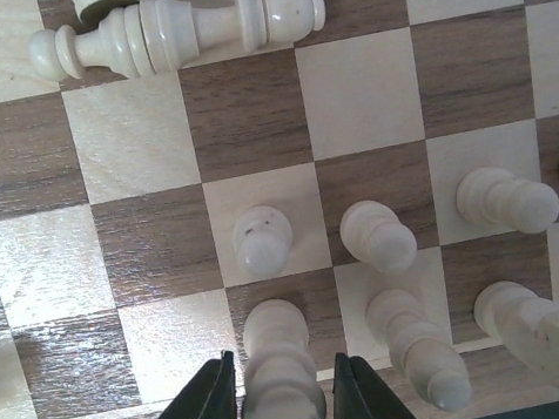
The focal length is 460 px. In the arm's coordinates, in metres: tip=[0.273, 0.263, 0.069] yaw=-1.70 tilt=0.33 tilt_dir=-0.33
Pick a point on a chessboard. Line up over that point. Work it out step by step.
Chessboard: at (72, 208)
Going straight down, the gripper lands at: (285, 381)
Gap right in the picture: about -0.055 m
Gap up in the picture: about 0.034 m
Picture right, in the arm's axes = (cos(yaw), sin(yaw)) = (cos(-1.70), sin(-1.70)) = (-0.129, -0.992)
Picture up, in the arm's axes = (-sin(yaw), cos(yaw)) = (0.992, -0.129)
Move = gap right * picture right + gap up * picture up = -0.055 * (-0.129, -0.992) + 0.034 * (0.992, -0.129) = (0.041, 0.050) m
Goal = tip + move = (0.273, 0.263) + (0.041, 0.050) = (0.314, 0.313) m
Length of the move = sqrt(0.041^2 + 0.050^2) = 0.065 m
Lined up before moving (within 0.02 m)? 0.065 >= 0.02, so no
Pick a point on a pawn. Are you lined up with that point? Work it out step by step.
Pawn: at (372, 232)
Going straight down, the gripper lands at: (285, 381)
Gap right in the picture: about 0.020 m
Gap up in the picture: about 0.030 m
Picture right, in the arm's axes = (cos(yaw), sin(yaw)) = (cos(-1.70), sin(-1.70)) = (-0.129, -0.992)
Picture up, in the arm's axes = (-sin(yaw), cos(yaw)) = (0.992, -0.129)
Move = gap right * picture right + gap up * picture up = 0.020 * (-0.129, -0.992) + 0.030 * (0.992, -0.129) = (0.027, -0.024) m
Goal = tip + move = (0.273, 0.263) + (0.027, -0.024) = (0.300, 0.239) m
Length of the move = sqrt(0.027^2 + (-0.024)^2) = 0.036 m
Lined up (within 0.02 m)? 0.036 >= 0.02, so no
